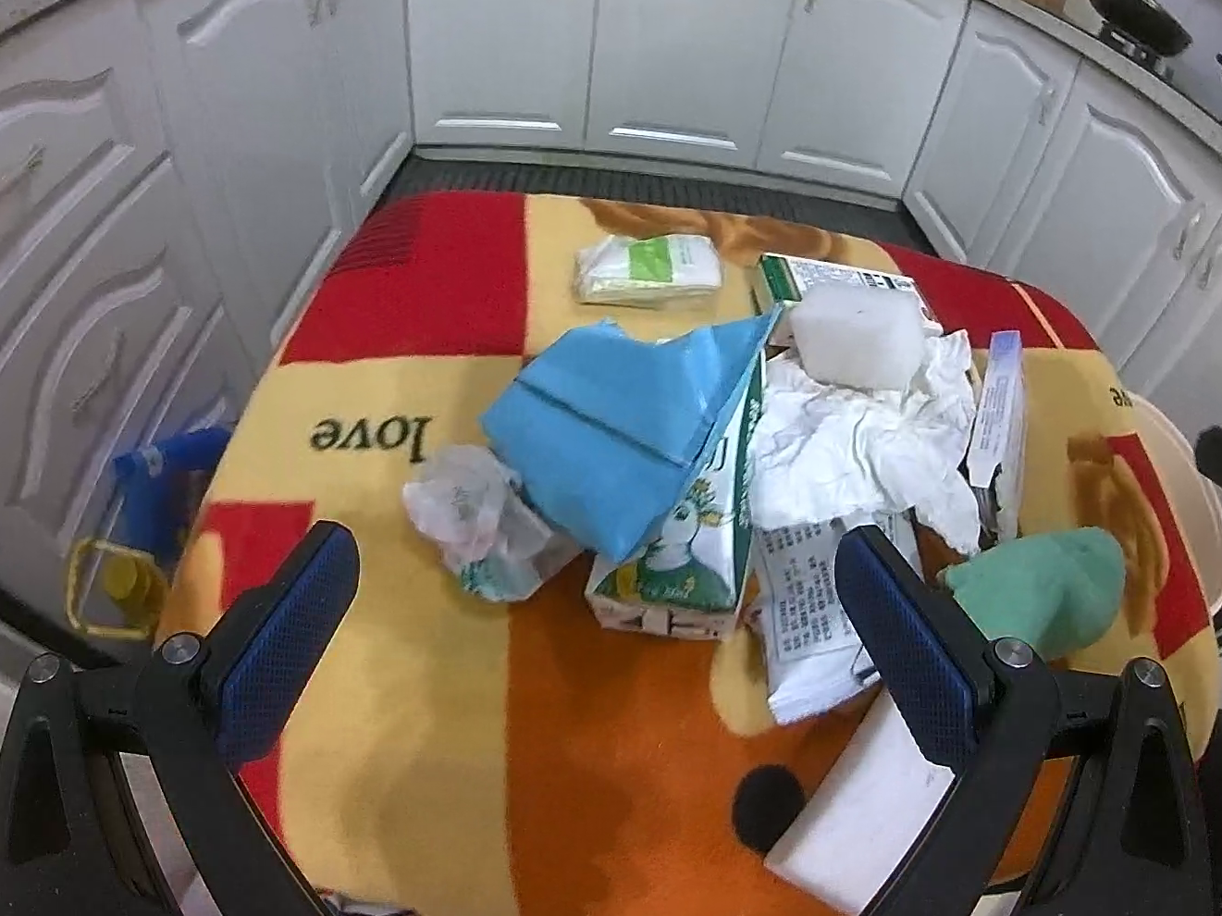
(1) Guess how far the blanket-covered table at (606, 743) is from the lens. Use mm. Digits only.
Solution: 162
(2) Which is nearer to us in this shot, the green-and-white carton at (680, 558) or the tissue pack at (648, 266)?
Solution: green-and-white carton
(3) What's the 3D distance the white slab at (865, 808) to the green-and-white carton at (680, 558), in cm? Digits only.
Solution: 10.5
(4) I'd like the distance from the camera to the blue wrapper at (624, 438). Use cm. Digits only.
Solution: 17.9
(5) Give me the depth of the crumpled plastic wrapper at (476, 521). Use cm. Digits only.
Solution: 19.0
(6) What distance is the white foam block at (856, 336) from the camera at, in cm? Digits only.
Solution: 23.0
